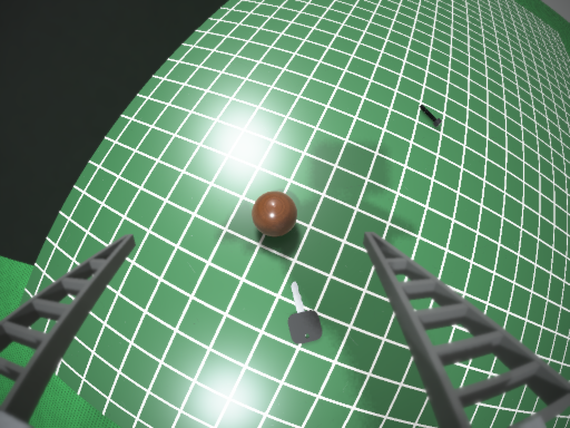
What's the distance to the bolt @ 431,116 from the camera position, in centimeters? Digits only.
30.9
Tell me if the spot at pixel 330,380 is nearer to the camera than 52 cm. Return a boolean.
true
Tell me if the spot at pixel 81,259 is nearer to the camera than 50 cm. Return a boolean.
true
